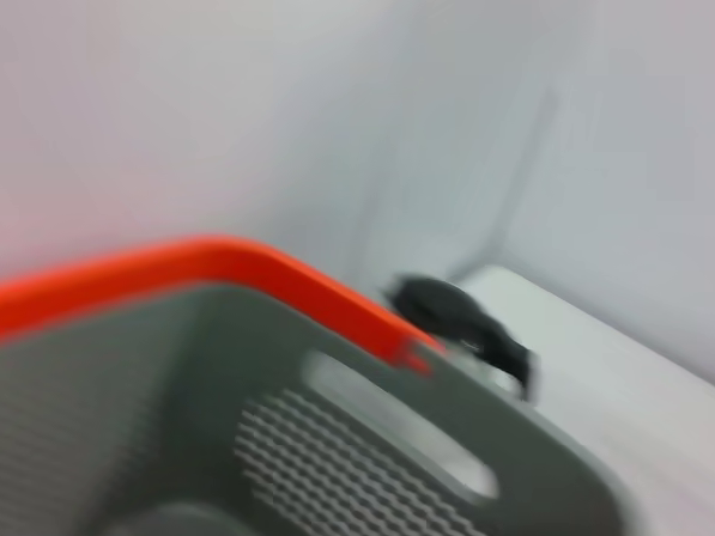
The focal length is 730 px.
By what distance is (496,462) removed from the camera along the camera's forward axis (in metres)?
0.354

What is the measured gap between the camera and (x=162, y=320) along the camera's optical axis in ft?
1.205

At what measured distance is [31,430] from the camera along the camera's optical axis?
335mm

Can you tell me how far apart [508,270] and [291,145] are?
0.524 m

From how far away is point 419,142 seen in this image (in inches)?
22.06

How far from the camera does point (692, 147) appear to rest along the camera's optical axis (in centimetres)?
77.1

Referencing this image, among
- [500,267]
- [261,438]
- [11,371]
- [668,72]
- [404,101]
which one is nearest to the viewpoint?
[11,371]

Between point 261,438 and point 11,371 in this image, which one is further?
point 261,438

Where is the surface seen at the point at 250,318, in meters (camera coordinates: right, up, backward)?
(-0.059, -0.028, -0.401)

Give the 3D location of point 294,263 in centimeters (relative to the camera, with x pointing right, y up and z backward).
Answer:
(-3.4, 0.2, -39.1)

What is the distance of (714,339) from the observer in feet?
2.642

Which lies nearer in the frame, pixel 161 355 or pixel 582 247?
pixel 161 355

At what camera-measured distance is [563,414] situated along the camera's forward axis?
26.39 inches

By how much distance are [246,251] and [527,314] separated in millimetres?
496

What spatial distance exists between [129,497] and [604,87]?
0.644 meters

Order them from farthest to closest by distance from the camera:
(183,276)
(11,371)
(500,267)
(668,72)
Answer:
1. (500,267)
2. (668,72)
3. (183,276)
4. (11,371)

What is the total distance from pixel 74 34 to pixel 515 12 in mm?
408

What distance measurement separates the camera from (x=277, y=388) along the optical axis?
16.47 inches

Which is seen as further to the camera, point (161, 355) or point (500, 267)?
point (500, 267)

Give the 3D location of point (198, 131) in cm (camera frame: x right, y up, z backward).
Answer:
(-7.8, 6.7, -35.7)

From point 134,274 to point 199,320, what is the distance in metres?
0.057

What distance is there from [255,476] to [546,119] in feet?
1.749

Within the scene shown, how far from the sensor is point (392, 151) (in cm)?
52.9
